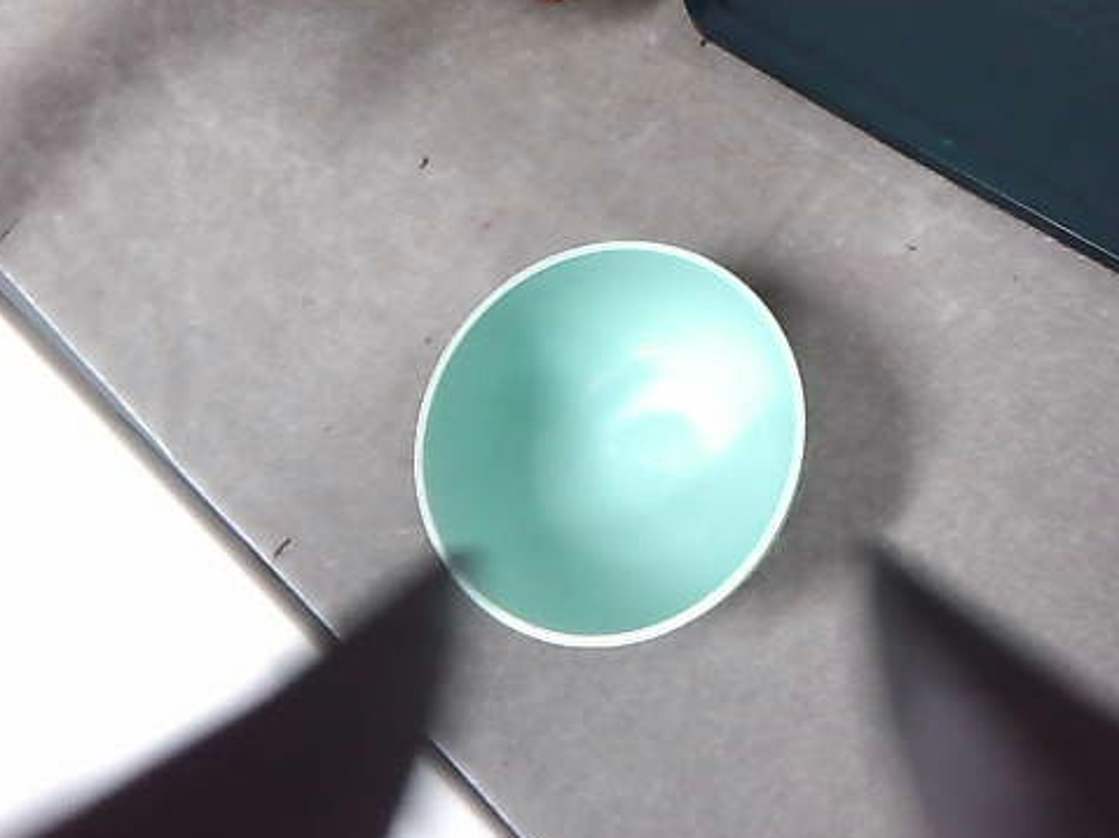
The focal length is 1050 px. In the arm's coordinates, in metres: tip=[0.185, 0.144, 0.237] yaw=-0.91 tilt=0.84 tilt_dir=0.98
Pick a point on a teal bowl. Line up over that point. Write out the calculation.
Teal bowl: pixel (609, 443)
Going straight down, the gripper lands at: (893, 709)
Offset right in the picture ≈ -0.088 m
Offset up in the picture ≈ 0.085 m
Picture right, in the arm's axes = (cos(yaw), sin(yaw)) = (cos(-0.91), sin(-0.91)) = (0.614, -0.790)
Picture up, in the arm's axes = (-sin(yaw), cos(yaw)) = (0.790, 0.614)
Move = offset right * picture right + offset up * picture up = -0.088 * (0.614, -0.790) + 0.085 * (0.790, 0.614) = (0.013, 0.122) m
Target = tip + move = (0.185, 0.144) + (0.013, 0.122) = (0.198, 0.266) m
Distance to move = sqrt(0.013^2 + 0.122^2) = 0.123 m
Lined up already (within 0.02 m)? 0.123 >= 0.02, so no
